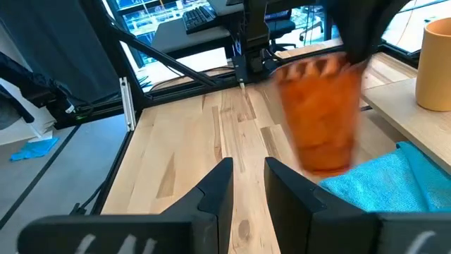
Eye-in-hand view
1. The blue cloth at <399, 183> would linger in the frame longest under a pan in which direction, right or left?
right
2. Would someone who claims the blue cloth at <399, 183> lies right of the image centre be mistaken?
no
